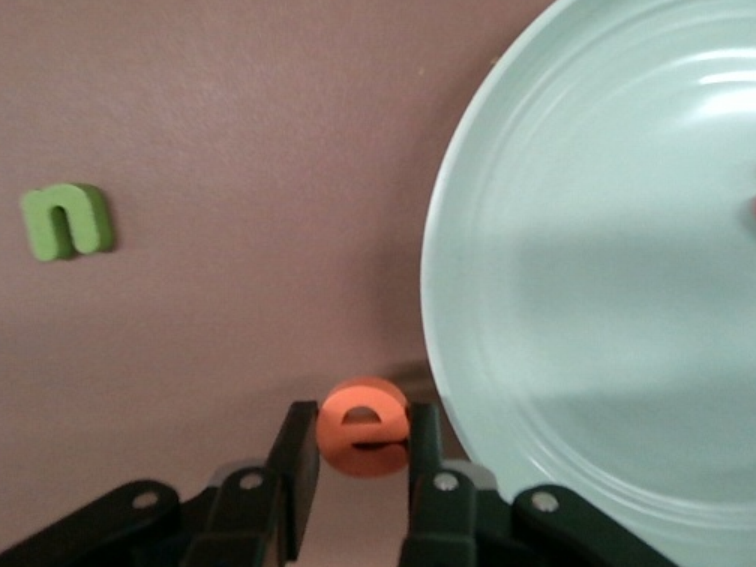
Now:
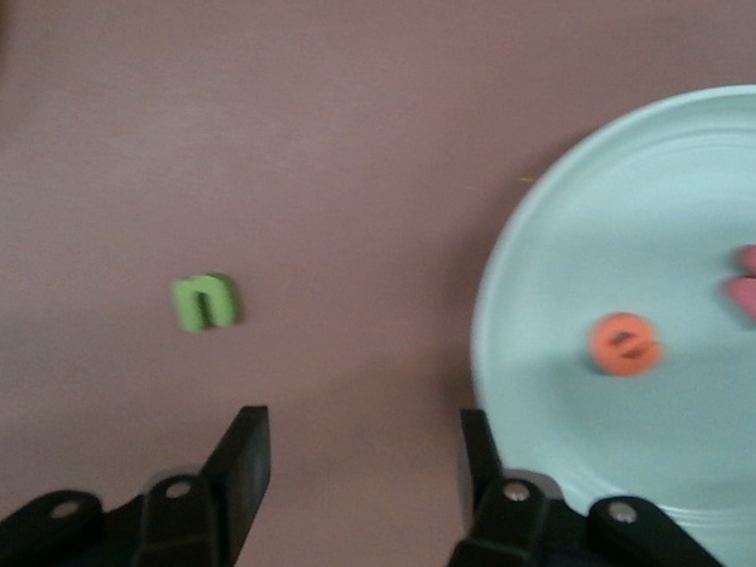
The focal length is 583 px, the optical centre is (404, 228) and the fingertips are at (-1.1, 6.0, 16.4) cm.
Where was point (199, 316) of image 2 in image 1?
[55, 239]
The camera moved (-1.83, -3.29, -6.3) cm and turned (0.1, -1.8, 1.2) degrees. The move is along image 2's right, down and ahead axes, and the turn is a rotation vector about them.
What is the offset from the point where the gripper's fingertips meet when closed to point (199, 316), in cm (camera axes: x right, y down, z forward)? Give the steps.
In image 1: (55, 239)
Lens distortion: small
Without the rotation = (55, 239) rotated by (-0.1, 1.8, -1.2) degrees = (80, 247)
Disparity in x = 80 - 199 = -119 px
Pixels from centre = 80 - 404 = -324 px
Depth = (focal length * move right - pixels from centre * move ahead) / disparity = (583 * (-1.83) - (-324) * (-6.3)) / (-119) = (-1066.89 - 2041.2) / (-119) = -3108.09 / (-119) = 26.1 cm
Right of the camera = (x - centre x) * depth / focal length = (199 - 404) * 26.1 / 583 = -9.2 cm
Down from the camera = (y - centre y) * depth / focal length = (316 - 228) * 26.1 / 583 = 3.9 cm
From the fingertips = (right, down, depth) - fingertips = (-9.2, 3.9, 26.1) - (-1.1, 6.0, 16.4) = (-8.1, -2.1, 9.7) cm
Between the fingers? no
